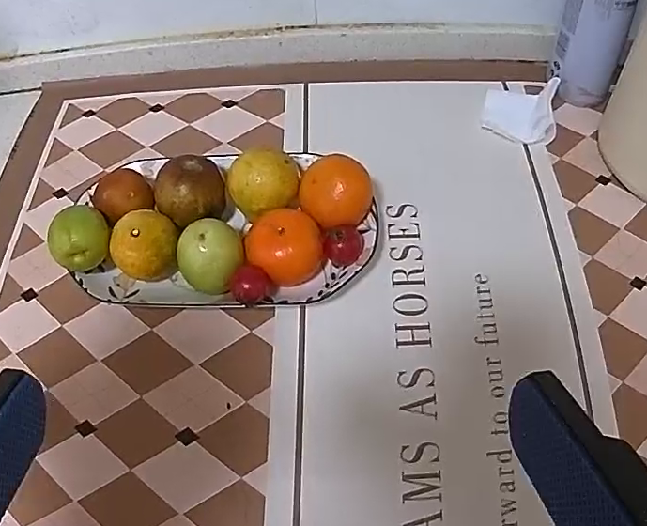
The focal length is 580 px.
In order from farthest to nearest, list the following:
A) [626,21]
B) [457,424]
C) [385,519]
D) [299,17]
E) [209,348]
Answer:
1. [299,17]
2. [626,21]
3. [209,348]
4. [457,424]
5. [385,519]

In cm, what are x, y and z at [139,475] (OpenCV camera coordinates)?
(-13.3, 16.1, 39.7)

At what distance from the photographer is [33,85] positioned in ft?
2.107

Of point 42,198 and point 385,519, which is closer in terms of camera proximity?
point 385,519

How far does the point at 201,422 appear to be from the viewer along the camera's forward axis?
1.383 ft

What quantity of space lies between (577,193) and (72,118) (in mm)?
554

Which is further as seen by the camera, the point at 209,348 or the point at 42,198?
the point at 42,198

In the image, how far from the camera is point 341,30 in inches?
23.90

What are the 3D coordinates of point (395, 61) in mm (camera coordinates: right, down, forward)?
(86, -230, 638)

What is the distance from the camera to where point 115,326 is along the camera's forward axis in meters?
0.466

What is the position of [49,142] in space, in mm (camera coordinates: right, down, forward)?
(-307, -132, 590)

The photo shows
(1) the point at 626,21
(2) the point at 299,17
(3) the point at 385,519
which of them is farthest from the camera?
(2) the point at 299,17

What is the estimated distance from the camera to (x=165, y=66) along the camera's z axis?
63.4cm

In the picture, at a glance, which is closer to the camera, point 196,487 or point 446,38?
point 196,487

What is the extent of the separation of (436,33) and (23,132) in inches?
19.37

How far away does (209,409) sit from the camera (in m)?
0.427

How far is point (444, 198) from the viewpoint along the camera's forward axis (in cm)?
53.0

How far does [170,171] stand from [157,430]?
0.213 metres

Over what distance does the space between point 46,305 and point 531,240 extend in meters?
0.440

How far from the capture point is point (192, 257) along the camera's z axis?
0.433 meters

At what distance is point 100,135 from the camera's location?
23.28 inches

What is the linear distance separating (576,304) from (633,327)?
57 mm

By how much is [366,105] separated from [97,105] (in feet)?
1.017
